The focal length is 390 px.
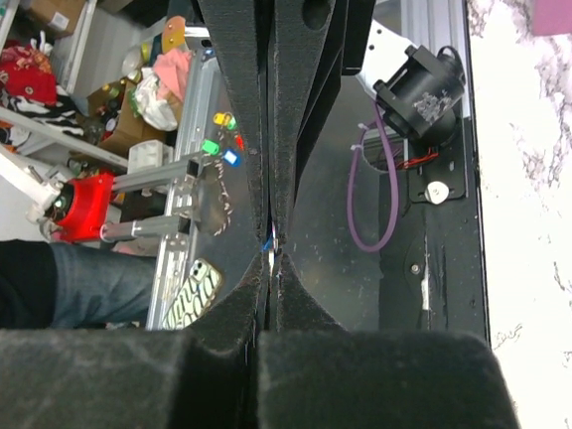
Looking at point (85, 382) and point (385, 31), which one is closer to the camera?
point (85, 382)

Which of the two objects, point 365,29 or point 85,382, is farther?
point 365,29

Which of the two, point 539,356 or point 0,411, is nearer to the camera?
point 0,411

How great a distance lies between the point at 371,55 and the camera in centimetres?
40.3

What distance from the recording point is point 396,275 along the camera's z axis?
498 millimetres

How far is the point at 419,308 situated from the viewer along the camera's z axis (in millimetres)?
472

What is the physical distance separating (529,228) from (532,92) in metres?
0.169

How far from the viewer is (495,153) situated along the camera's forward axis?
469 millimetres

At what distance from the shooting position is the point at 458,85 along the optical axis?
397 millimetres

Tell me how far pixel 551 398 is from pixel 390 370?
0.461 metres

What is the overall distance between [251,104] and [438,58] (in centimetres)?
35.4

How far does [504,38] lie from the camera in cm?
49.7

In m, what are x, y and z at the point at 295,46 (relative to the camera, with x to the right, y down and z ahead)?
(0.003, -0.050, 0.114)

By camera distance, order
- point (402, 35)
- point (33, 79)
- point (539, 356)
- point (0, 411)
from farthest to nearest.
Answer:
point (33, 79)
point (402, 35)
point (539, 356)
point (0, 411)

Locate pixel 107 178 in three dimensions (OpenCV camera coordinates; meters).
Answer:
(-0.418, -0.085, 0.914)

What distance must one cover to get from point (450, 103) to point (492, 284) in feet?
0.677

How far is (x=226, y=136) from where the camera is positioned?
760 millimetres

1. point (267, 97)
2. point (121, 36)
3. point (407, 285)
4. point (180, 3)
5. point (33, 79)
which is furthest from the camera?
point (121, 36)

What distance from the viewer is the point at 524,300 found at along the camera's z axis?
0.413m

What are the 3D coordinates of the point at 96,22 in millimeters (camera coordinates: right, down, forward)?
(-1204, -1223, 2453)

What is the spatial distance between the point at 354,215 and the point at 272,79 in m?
0.448

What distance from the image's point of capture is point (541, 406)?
0.382 meters

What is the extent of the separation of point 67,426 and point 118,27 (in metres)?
3.047
